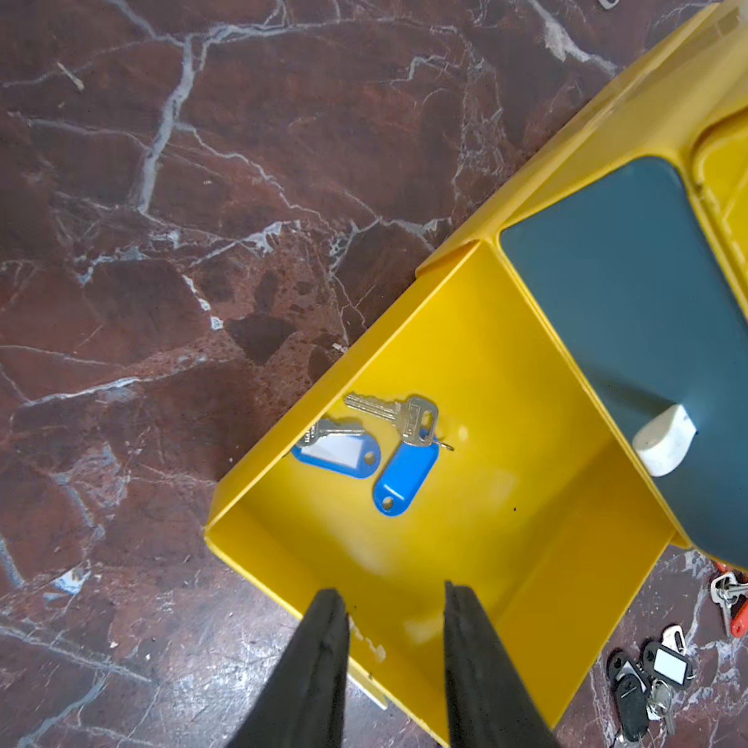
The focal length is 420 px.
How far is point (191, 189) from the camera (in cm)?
19.7
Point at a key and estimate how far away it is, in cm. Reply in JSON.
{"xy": [411, 414], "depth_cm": 23.3}
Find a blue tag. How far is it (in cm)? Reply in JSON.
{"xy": [411, 463], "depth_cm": 23.1}
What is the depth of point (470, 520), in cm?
24.9
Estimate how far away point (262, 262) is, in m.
0.209
